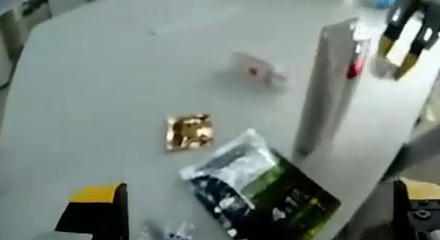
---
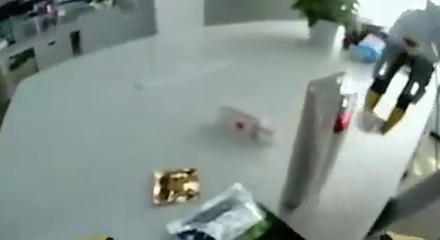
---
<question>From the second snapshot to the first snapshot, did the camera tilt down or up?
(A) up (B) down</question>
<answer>(B)</answer>
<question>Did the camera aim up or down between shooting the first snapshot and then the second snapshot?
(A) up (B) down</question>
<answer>(A)</answer>
